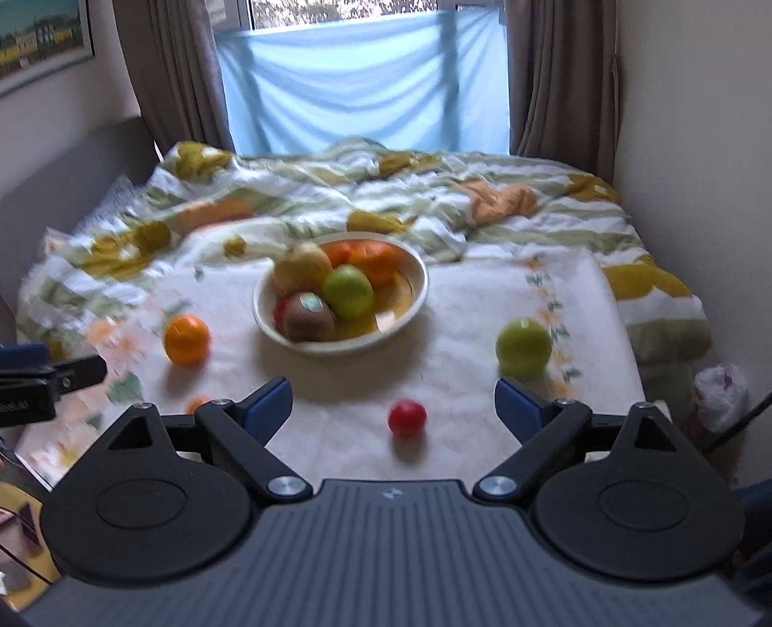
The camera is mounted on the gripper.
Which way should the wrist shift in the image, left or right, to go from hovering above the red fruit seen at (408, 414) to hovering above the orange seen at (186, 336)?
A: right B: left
B
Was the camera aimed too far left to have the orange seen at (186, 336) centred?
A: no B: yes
A
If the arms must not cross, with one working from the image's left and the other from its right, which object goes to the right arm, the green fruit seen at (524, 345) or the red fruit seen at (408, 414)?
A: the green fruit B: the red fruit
A
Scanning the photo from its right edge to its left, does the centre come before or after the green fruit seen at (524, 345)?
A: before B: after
B
